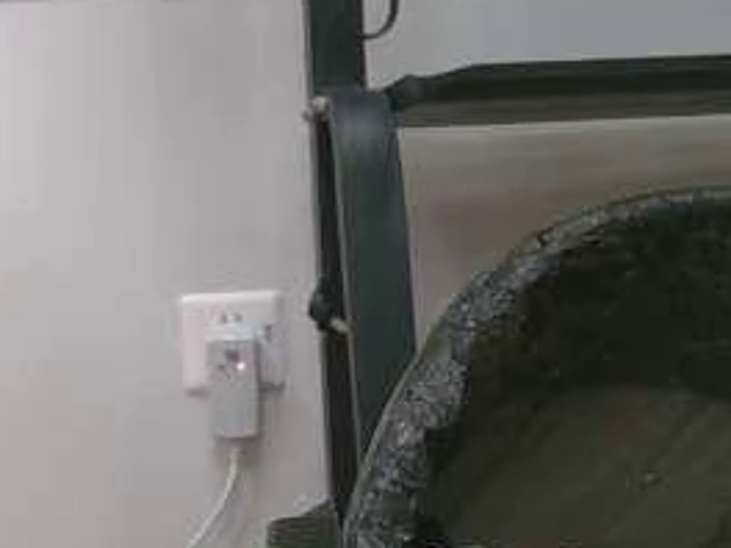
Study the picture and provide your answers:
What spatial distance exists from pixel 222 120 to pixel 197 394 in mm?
235

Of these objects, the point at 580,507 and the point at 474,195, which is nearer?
the point at 580,507

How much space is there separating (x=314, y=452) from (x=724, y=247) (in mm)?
729

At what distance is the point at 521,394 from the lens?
0.849 ft

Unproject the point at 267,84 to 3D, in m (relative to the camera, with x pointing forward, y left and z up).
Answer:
(0.923, 0.085, 0.160)

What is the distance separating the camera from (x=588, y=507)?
0.268 m

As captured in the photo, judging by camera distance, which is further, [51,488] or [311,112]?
[51,488]

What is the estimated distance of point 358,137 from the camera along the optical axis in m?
0.690

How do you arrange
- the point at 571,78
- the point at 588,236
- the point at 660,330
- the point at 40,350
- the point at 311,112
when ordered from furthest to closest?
the point at 40,350, the point at 311,112, the point at 571,78, the point at 660,330, the point at 588,236

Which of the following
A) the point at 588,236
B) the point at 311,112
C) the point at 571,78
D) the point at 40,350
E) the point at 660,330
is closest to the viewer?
the point at 588,236

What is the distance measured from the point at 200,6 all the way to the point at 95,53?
9.6 cm

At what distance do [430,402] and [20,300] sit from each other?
77.9cm

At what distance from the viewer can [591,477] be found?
26.8 cm

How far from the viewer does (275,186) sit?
3.056 ft

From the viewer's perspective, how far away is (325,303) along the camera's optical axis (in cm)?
78.1

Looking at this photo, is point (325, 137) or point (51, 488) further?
point (51, 488)

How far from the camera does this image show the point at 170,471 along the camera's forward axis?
939 mm

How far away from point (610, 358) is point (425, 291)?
2.272 ft

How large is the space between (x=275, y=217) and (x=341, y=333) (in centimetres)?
18.8

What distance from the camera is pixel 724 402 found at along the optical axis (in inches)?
10.95

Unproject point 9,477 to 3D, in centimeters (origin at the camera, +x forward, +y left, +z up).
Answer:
(92.2, 30.8, -17.6)

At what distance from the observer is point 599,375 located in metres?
0.266

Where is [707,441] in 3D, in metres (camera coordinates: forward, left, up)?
(0.278, -0.085, -0.042)
